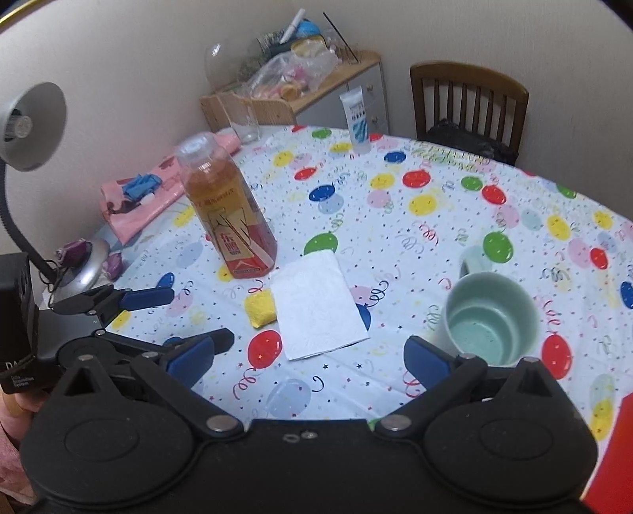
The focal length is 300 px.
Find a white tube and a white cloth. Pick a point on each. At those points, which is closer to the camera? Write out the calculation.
White tube: pixel (352, 101), depth ≈ 43.2 cm
White cloth: pixel (324, 322), depth ≈ 31.0 cm
Compare the depths: 31.0 < 43.2
Answer: white cloth
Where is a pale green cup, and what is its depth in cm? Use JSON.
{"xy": [489, 314], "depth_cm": 24.8}
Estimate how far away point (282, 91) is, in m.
0.695
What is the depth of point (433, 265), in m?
0.331
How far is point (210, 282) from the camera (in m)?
0.396
